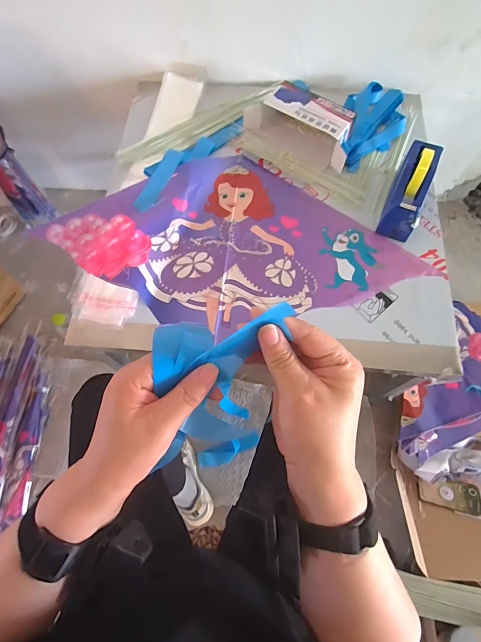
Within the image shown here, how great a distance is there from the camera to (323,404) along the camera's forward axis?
0.244 m

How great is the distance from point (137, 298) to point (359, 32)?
0.875m

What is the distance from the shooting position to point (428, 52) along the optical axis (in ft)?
2.951

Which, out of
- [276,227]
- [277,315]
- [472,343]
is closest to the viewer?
[277,315]

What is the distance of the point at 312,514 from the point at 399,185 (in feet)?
2.364

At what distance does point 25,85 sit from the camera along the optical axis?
41.41 inches

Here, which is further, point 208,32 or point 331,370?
point 208,32

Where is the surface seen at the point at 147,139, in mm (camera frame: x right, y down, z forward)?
(-234, -457, 894)

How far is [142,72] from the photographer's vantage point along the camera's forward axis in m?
1.097

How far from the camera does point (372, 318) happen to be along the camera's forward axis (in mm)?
727

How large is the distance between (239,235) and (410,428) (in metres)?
0.660

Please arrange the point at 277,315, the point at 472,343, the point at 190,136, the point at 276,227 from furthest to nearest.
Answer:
the point at 472,343
the point at 190,136
the point at 276,227
the point at 277,315

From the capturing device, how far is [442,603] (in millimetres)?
855

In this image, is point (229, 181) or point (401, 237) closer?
point (401, 237)

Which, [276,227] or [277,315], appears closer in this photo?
[277,315]

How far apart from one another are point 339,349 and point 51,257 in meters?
1.235

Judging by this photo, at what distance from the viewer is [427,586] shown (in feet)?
2.871

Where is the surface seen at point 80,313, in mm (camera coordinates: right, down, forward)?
(-325, -14, 723)

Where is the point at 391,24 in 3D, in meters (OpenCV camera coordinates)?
(0.376, -0.736, 0.883)

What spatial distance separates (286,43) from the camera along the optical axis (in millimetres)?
930

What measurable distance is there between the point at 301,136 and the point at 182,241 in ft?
1.378

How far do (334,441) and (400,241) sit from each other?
2.186ft

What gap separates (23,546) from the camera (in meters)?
0.264
